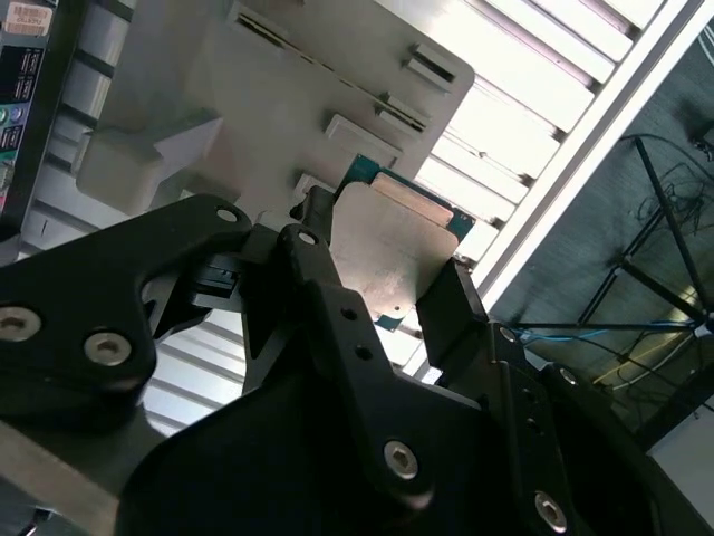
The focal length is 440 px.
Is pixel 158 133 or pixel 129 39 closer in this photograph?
pixel 158 133

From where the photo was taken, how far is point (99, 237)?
0.08 metres

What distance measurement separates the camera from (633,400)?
1.51 m

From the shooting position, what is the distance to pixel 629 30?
12.08 inches

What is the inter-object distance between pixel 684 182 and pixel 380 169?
4.666 ft

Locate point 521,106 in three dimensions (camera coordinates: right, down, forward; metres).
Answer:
(0.122, -0.117, 0.323)

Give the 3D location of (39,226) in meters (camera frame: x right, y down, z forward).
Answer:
(-0.248, -0.031, 0.343)

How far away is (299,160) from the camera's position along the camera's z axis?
0.33 meters

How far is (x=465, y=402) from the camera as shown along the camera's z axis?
0.297 feet

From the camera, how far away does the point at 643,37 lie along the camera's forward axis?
305mm

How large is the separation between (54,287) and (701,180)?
1544mm

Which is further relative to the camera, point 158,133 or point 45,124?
point 45,124

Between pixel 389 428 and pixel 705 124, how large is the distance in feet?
4.84

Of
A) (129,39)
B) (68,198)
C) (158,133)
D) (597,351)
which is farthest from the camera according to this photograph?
(597,351)

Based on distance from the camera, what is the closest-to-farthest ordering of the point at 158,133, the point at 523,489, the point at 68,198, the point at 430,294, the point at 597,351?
the point at 523,489 → the point at 430,294 → the point at 158,133 → the point at 68,198 → the point at 597,351

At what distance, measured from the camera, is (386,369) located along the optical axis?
77 mm

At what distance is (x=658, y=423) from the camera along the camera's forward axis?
1.51 meters

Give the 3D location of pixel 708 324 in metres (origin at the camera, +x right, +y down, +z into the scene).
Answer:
(0.800, 0.133, 0.988)

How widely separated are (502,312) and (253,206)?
115.6 cm

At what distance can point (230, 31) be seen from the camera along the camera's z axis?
0.29 meters

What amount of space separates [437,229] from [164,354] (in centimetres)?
33.5

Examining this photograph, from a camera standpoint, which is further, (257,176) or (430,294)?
(257,176)

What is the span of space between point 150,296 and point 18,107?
0.29 meters
